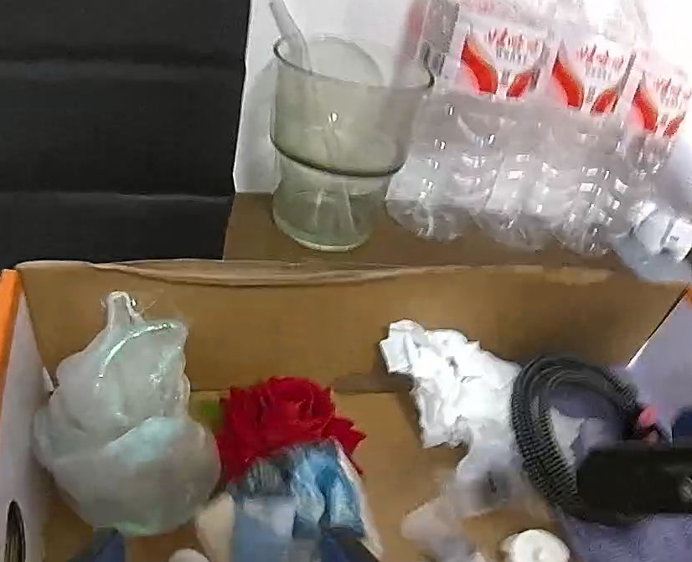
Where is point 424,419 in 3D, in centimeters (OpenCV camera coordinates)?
(3.4, 5.7, 25.8)

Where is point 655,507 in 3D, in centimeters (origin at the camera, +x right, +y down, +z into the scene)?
(7.4, 4.8, 12.6)

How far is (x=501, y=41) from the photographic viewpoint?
1.020 ft

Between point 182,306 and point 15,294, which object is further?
point 182,306

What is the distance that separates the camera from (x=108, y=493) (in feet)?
0.581

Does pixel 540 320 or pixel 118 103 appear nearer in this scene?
pixel 118 103

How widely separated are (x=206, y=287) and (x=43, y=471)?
90 mm

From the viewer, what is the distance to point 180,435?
0.623 feet

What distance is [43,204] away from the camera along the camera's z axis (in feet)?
0.820

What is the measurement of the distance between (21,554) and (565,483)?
8.31 inches

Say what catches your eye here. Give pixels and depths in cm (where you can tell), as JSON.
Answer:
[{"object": "scrunched clear plastic bag", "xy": [126, 438]}, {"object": "red cloth rose", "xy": [282, 414], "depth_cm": 22.2}]

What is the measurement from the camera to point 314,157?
330mm

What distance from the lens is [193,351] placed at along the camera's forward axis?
23.8cm

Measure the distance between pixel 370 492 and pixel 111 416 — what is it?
0.363ft

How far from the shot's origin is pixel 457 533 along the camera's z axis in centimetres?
23.2

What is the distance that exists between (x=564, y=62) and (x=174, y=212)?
22.9 cm

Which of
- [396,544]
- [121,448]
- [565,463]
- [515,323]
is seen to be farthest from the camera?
[515,323]

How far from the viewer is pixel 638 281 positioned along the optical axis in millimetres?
288
